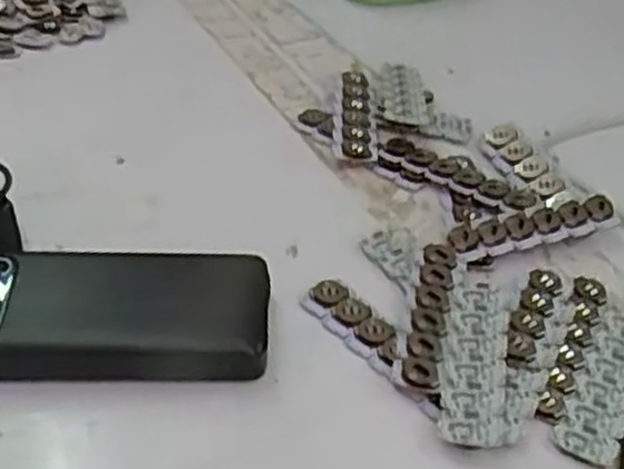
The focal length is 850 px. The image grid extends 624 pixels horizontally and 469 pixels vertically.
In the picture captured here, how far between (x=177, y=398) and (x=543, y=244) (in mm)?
235

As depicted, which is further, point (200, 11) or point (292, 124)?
point (200, 11)

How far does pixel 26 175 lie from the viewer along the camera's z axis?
21.36 inches

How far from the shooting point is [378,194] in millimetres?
548

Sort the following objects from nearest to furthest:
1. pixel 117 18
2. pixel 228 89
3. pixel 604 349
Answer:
pixel 604 349 → pixel 228 89 → pixel 117 18

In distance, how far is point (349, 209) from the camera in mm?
531

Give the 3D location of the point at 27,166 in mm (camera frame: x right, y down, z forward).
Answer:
(-183, -44, 549)

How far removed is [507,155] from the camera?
0.575m

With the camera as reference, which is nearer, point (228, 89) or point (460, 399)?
point (460, 399)

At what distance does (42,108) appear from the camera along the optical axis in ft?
1.980

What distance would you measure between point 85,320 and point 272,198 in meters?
0.154

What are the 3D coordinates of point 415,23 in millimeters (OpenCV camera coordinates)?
(96, -196, 784)

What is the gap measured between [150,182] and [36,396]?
0.169 metres

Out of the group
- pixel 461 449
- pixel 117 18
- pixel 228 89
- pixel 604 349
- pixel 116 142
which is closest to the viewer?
pixel 461 449

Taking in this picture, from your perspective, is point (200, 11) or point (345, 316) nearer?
point (345, 316)

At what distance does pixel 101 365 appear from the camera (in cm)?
41.3

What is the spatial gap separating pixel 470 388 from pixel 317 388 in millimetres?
76

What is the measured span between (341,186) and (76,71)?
236 mm

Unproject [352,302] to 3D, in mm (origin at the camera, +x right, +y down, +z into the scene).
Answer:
(22, 37, 463)

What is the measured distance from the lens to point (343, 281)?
483 millimetres

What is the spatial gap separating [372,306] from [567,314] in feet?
0.357

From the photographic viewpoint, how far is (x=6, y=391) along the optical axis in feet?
1.370

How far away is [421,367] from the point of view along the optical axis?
42.5 cm
